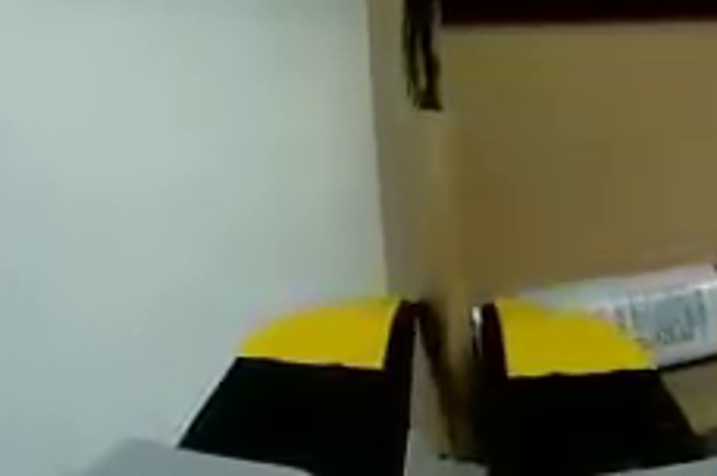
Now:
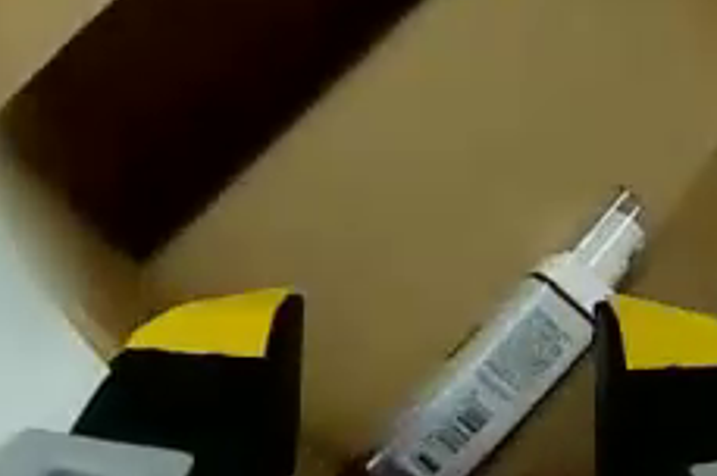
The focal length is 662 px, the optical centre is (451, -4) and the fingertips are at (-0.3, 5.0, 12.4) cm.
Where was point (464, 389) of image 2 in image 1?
[596, 311]
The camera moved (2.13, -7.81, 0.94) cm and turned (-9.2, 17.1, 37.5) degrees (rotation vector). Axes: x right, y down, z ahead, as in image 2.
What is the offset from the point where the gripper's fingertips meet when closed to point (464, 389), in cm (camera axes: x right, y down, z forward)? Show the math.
Same point in image 1: (596, 311)
Lens distortion: too large to triangulate
Depth ≈ 16.3 cm
Right of the camera ≈ 0.4 cm
Down from the camera ≈ 11.1 cm
From the fingertips = (right, down, depth) - fingertips = (0.4, 11.1, 16.3) - (-0.3, 5.0, 12.4) = (0.7, 6.1, 3.9) cm
Between the fingers? no
